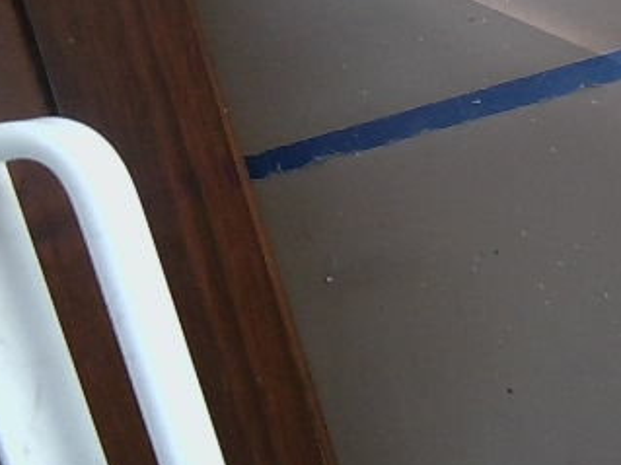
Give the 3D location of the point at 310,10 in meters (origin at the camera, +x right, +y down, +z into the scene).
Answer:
(0.000, -0.080, 0.322)

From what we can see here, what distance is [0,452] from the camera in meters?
0.184

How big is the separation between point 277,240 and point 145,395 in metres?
0.165

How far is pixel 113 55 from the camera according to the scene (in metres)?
0.264

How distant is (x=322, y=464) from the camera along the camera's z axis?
33.7 centimetres

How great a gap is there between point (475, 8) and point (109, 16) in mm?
122

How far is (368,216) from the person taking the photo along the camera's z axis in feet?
1.083

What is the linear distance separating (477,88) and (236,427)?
0.455ft

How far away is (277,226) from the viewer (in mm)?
341

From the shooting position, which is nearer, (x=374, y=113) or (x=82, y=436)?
(x=82, y=436)

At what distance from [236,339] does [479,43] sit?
0.130 meters

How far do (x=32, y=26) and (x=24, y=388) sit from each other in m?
0.092

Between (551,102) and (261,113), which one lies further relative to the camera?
(261,113)

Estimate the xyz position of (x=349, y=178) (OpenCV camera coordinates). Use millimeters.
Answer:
(14, -20, 330)

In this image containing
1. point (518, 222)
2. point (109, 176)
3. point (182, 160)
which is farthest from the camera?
point (518, 222)

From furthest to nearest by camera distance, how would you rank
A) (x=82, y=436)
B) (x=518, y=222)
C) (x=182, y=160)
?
(x=518, y=222) → (x=182, y=160) → (x=82, y=436)

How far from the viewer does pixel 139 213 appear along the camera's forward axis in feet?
0.604

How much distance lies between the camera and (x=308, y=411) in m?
0.336

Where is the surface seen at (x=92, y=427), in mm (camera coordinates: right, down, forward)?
(-48, 43, 209)

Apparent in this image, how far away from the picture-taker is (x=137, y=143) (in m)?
0.264

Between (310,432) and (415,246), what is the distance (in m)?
0.077

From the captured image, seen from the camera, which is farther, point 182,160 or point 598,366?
point 598,366

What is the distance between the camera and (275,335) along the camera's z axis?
1.066ft
